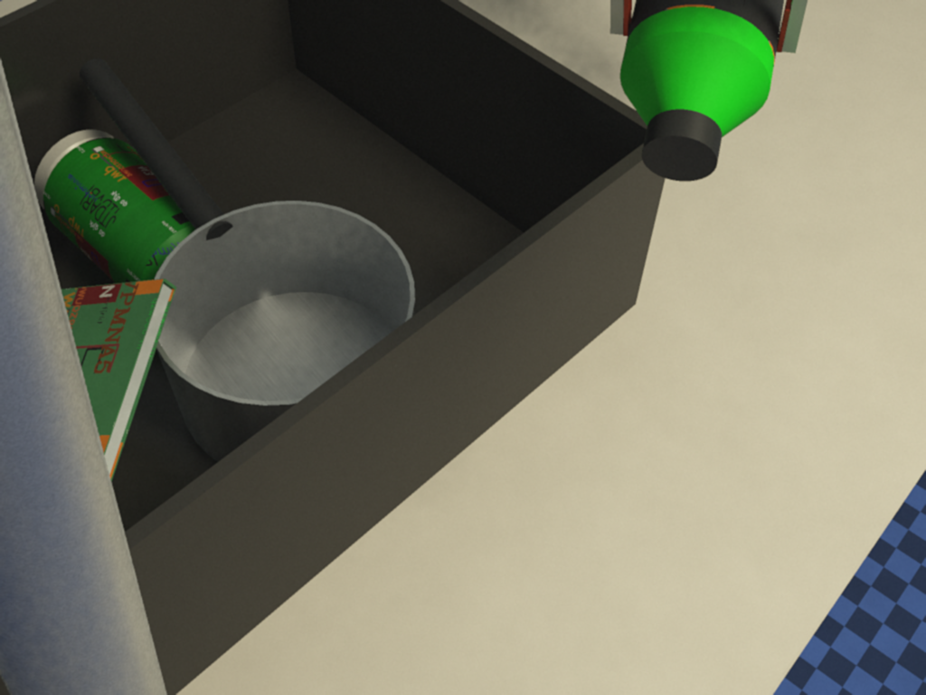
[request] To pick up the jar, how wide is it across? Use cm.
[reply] 7.7 centimetres
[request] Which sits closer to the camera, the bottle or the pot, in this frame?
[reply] The bottle
